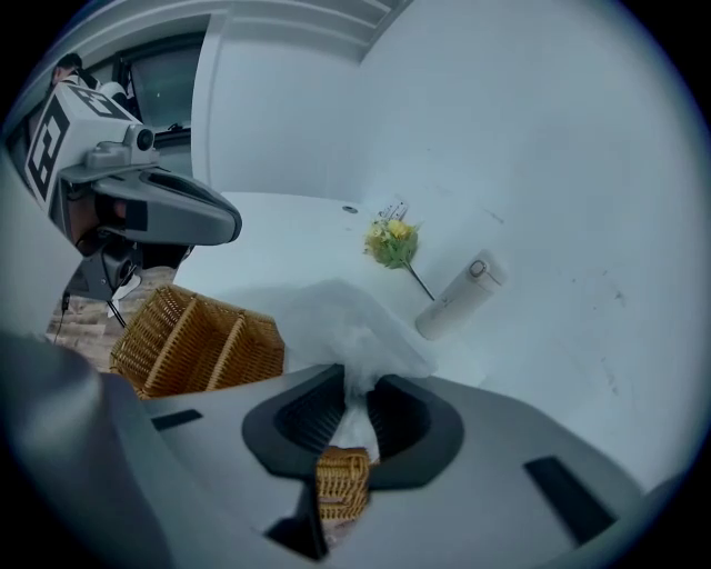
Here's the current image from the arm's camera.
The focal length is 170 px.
Please report the distance between the lens and pixel (x=391, y=167). I need it in cm. Tell me briefly.
From the lens, pixel (x=391, y=167) is about 54.1 centimetres away.

What's the distance to pixel (x=324, y=250) from the camera position, in cm? Tell me briefly.
In camera coordinates, pixel (x=324, y=250) has a depth of 41.8 centimetres.

Quick one: depth of pixel (x=439, y=219), in cm? Tell me briefly.
Judging by eye, pixel (x=439, y=219) is 39.7 centimetres from the camera.

